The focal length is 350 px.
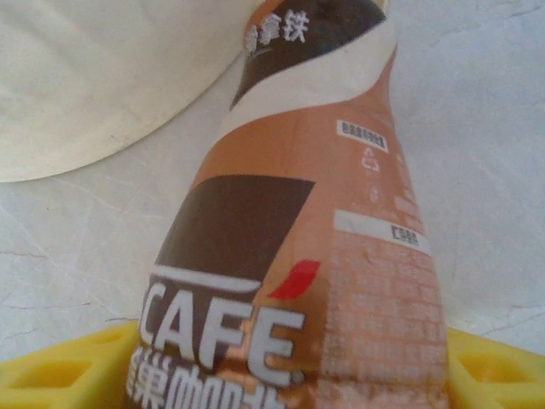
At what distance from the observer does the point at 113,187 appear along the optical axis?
116 mm

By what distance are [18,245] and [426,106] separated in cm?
14.2

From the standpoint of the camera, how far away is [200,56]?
0.096 metres

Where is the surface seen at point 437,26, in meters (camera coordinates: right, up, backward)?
(0.050, 0.054, -0.106)

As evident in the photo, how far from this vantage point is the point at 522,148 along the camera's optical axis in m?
0.097

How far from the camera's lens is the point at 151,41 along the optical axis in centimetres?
8.1

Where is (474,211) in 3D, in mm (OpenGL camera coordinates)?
(56, -2, -97)

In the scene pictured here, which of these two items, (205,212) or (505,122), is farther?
(505,122)

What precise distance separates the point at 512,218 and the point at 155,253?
0.104m

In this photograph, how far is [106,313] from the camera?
0.362 ft

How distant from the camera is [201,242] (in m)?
0.060

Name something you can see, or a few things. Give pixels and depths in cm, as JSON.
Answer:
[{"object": "brown bottle", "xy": [298, 259], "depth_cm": 5.3}]

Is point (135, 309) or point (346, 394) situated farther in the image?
point (135, 309)

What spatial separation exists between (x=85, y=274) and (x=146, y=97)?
6.2 centimetres

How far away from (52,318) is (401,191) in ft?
0.379

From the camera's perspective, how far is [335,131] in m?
0.062

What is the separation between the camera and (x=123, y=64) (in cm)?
8.2

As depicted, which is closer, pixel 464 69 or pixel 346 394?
pixel 346 394
